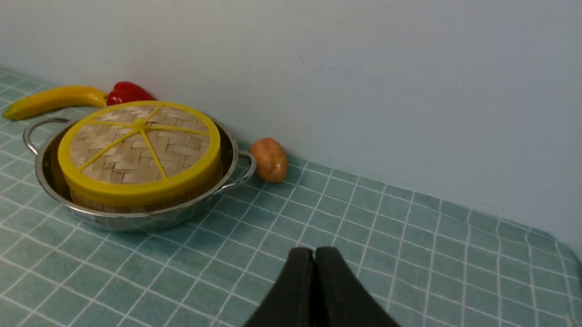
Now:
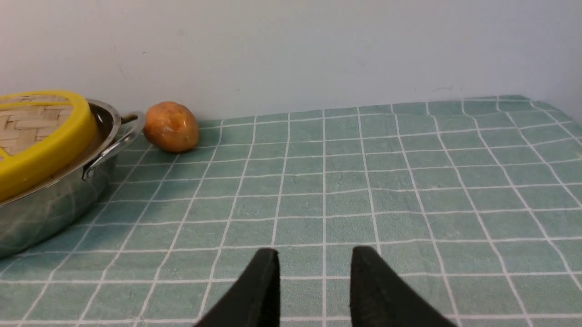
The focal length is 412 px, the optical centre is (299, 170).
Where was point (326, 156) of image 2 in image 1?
[372, 230]
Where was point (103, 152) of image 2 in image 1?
[222, 187]
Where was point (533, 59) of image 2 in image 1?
[570, 213]
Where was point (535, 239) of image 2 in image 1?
out of view
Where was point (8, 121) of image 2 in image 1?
[168, 143]
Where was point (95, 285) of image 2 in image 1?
[194, 280]
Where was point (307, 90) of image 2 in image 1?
[379, 164]
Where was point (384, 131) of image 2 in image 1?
[426, 225]
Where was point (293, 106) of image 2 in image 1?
[364, 171]
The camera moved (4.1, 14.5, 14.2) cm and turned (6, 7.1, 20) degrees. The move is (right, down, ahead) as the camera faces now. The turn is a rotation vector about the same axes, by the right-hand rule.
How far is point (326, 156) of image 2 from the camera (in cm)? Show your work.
Same point in image 1: (372, 230)
Lens distortion: small
Without the rotation = (372, 230) rotated by (-6, -7.1, -20) degrees = (346, 253)
Disparity in y = 253 − 156 = 97 px
Pixels from centre = 253 − 170 = 83 px
Depth = (focal length × move down − pixels from centre × move ahead) / disparity = (412 × 14.5 − 83 × 14.2) / 97 = (5974 − 1178.6) / 97 = 4795.4 / 97 = 49.4 cm
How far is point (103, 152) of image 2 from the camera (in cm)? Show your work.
Same point in image 1: (222, 187)
Lens distortion: small
Without the rotation = (222, 187) rotated by (-6, -7.1, -20) degrees = (186, 267)
Disparity in y = 267 − 152 = 115 px
Pixels from centre = 267 − 170 = 97 px
Depth = (focal length × move down − pixels from centre × move ahead) / disparity = (412 × 14.5 − 97 × 14.2) / 115 = (5974 − 1377.4) / 115 = 4596.6 / 115 = 40.0 cm
